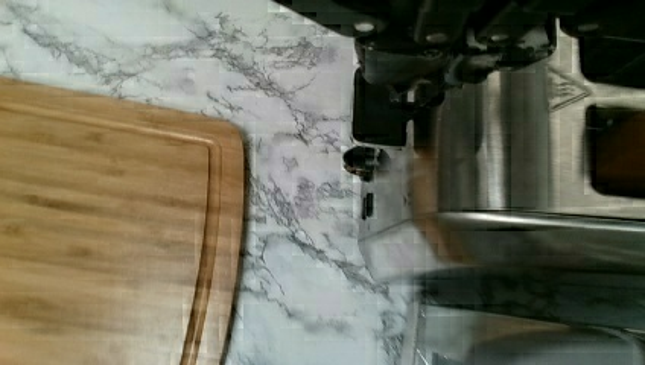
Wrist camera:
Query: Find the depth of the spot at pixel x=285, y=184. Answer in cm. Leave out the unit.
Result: 36.8
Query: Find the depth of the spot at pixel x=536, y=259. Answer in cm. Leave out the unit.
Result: 19.8
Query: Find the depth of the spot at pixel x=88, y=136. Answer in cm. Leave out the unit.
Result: 34.1
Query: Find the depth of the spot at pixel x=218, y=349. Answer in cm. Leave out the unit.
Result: 32.0
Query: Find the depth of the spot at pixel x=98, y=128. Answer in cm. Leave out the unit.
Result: 34.2
